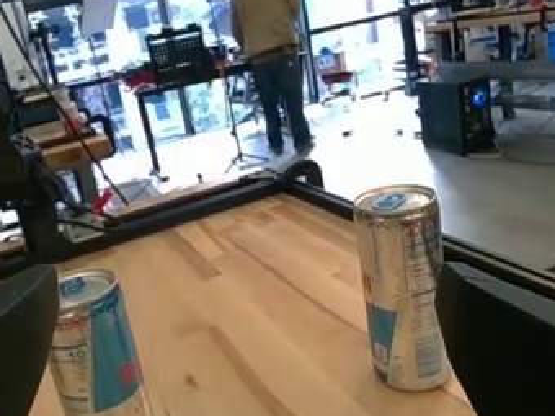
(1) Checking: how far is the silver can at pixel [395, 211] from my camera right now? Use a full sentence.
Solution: The distance between the lens and the silver can at pixel [395, 211] is 0.326 m.
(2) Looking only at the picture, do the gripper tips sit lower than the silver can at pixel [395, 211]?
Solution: Yes.
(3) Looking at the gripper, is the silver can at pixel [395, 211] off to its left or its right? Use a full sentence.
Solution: Aligning the TCP with the silver can at pixel [395, 211] requires a shift to the right.
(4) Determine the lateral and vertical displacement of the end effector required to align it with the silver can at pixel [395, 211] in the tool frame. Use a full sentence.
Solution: Aligning the claw with the silver can at pixel [395, 211] in the end effector's frame takes 0.104 m to the right and 0.061 m down.
